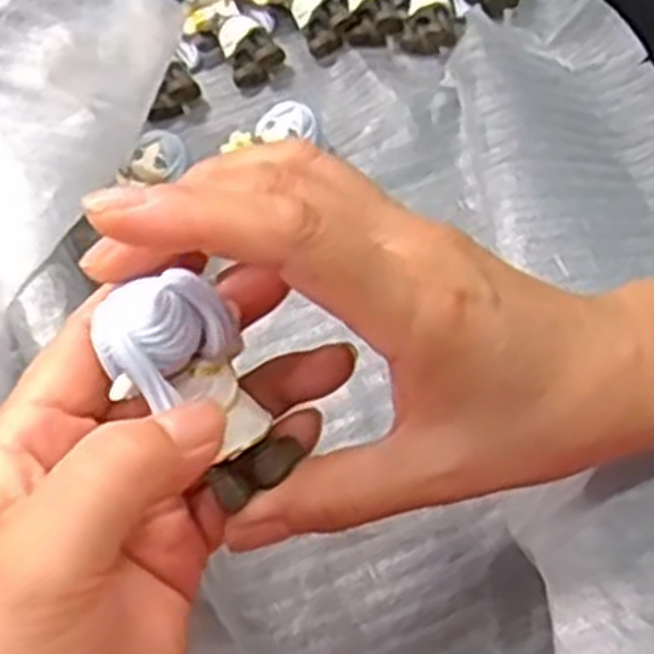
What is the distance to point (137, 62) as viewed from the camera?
0.400 meters

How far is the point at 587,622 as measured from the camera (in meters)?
0.281

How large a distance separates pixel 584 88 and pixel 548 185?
72 millimetres

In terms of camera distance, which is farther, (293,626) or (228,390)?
(293,626)

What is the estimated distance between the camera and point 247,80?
0.485 m

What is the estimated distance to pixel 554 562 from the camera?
0.979 ft

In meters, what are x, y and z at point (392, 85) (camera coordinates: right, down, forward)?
(0.030, -0.111, 0.476)

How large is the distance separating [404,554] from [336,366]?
0.139 m

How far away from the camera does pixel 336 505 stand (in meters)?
0.263

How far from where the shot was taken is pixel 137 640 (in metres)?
0.248

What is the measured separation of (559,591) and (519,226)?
0.526ft

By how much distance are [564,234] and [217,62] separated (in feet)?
0.635

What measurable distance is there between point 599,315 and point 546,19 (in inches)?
10.15

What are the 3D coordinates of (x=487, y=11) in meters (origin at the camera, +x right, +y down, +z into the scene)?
(0.076, -0.149, 0.486)

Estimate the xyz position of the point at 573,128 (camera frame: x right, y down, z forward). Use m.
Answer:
(0.106, -0.085, 0.435)

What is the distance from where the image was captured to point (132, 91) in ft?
1.305

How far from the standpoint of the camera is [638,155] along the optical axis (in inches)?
16.62

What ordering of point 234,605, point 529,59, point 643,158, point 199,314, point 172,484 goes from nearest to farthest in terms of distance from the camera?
point 172,484 < point 199,314 < point 234,605 < point 643,158 < point 529,59

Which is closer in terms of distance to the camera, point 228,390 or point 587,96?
point 228,390

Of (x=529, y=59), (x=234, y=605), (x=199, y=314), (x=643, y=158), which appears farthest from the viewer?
(x=529, y=59)

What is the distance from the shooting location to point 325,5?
0.484 meters

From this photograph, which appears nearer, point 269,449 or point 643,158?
point 269,449

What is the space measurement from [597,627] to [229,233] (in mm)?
151
